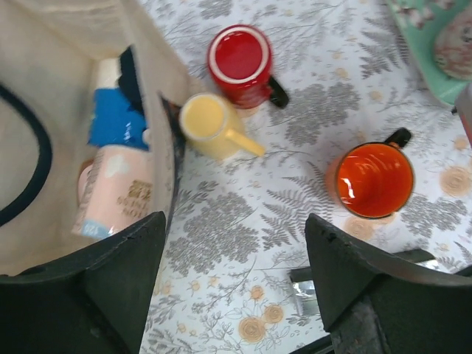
The red mug located at x=240, y=51 won't move. To reach it, does the yellow cup go up or down in the image? up
In the picture, would the orange mug located at x=371, y=180 be moved right or left to get to the red mug located at x=240, y=51? left
Relative to the orange mug located at x=371, y=180, is the yellow cup on the left or the right in the image? left
In the frame, which way do you look from the orange mug located at x=371, y=180 to find the yellow cup: down or up? up
